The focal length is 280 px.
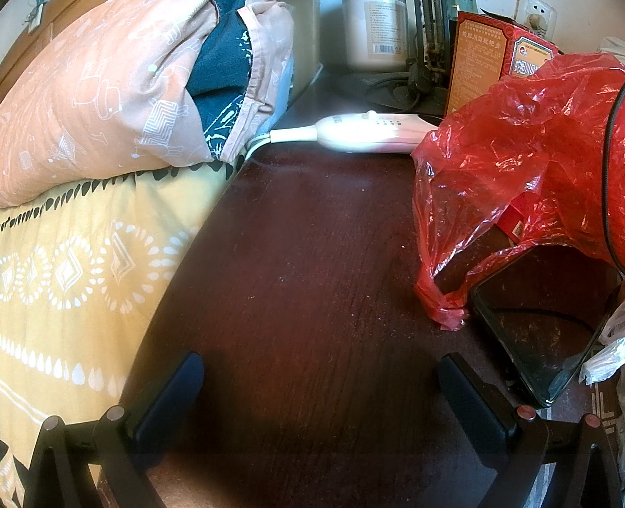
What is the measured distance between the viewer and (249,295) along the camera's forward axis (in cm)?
12.5

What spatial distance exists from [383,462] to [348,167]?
0.166 m

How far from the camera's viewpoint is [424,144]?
0.349ft

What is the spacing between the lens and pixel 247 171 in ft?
0.598

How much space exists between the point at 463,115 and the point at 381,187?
74mm

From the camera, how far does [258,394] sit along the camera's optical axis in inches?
3.82

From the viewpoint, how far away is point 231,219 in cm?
15.6

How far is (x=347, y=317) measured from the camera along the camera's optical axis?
11.6cm

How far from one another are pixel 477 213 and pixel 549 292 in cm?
7.5

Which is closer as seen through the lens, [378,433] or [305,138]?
[378,433]

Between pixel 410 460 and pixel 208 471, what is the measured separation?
77 mm

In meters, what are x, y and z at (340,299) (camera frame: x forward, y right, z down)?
(0.122, 0.012, 0.020)

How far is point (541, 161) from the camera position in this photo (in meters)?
0.081

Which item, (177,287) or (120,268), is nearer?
(177,287)

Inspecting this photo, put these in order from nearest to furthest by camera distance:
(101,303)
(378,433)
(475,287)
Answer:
(378,433) < (475,287) < (101,303)

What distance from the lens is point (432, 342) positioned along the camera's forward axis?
0.106m

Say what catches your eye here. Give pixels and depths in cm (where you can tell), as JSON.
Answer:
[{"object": "red plastic bag", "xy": [549, 163]}, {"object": "dark wooden bench", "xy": [305, 290], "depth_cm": 12.6}]

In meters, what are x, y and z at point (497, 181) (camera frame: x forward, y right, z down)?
(0.086, 0.069, -0.029)
